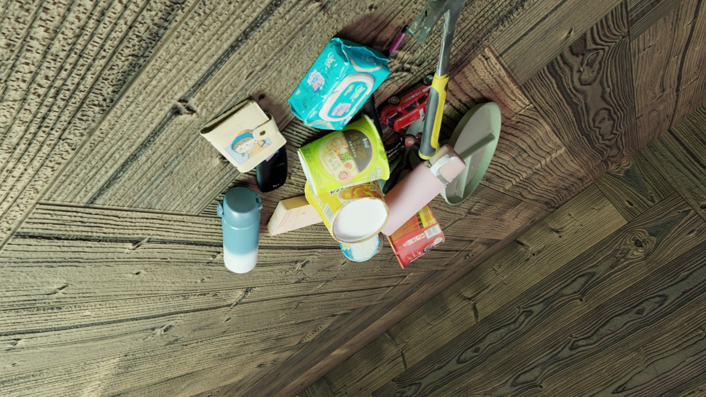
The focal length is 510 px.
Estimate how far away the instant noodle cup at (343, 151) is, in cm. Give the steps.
Edges: (303, 171), (382, 144)
True size ≈ 13.5 cm
Size in the image = √((382 - 303)² + (171 - 144)²) = 83 px
Depth = focal length × true size / size in the image = 510 × 13.5 / 83 = 83.0 cm
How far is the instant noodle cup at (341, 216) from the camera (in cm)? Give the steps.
Edges: (310, 204), (387, 205)
True size ≈ 13.6 cm
Size in the image = √((387 - 310)² + (205 - 204)²) = 77 px
Depth = focal length × true size / size in the image = 510 × 13.6 / 77 = 90.1 cm
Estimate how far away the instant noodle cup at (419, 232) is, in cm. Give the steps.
Edges: (393, 251), (437, 221)
True size ≈ 11.3 cm
Size in the image = √((437 - 393)² + (251 - 221)²) = 53 px
Depth = focal length × true size / size in the image = 510 × 11.3 / 53 = 108.7 cm
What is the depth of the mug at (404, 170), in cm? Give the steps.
Edges: (417, 143), (384, 193)
True size ≈ 12.4 cm
Size in the image = √((417 - 384)² + (193 - 143)²) = 60 px
Depth = focal length × true size / size in the image = 510 × 12.4 / 60 = 105.4 cm
